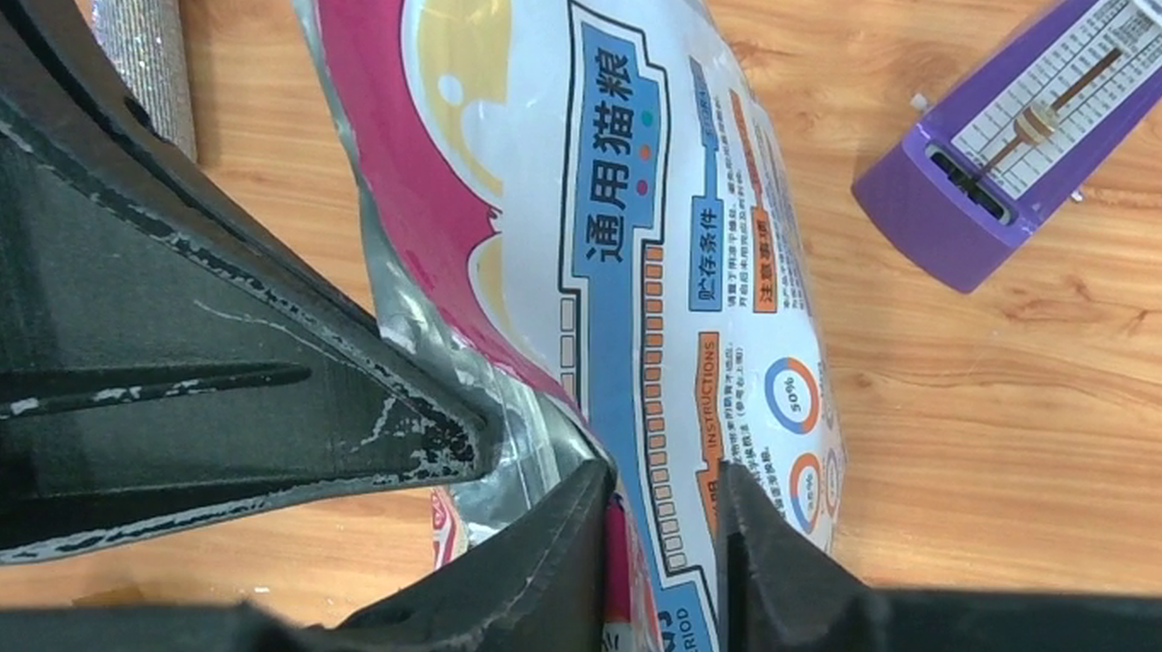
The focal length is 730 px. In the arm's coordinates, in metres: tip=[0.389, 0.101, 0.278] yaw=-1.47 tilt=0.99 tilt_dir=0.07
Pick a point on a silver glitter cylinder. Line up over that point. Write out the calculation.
Silver glitter cylinder: at (132, 36)
Spot straight below the gripper: (656, 478)
Error right in the picture: about -0.284 m
Error up in the picture: about 0.236 m
Picture right, in the arm's axes = (cos(yaw), sin(yaw)) = (cos(-1.47), sin(-1.47)) = (0.101, -0.995)
Picture up, in the arm's axes = (-sin(yaw), cos(yaw)) = (0.995, 0.101)
Move = error right * picture right + error up * picture up = -0.284 * (0.101, -0.995) + 0.236 * (0.995, 0.101) = (0.206, 0.306) m
Goal = tip + move = (0.389, 0.101) + (0.206, 0.306) = (0.595, 0.407) m
Distance to move = sqrt(0.206^2 + 0.306^2) = 0.369 m
Already lined up (within 0.02 m)? 0.369 >= 0.02, so no
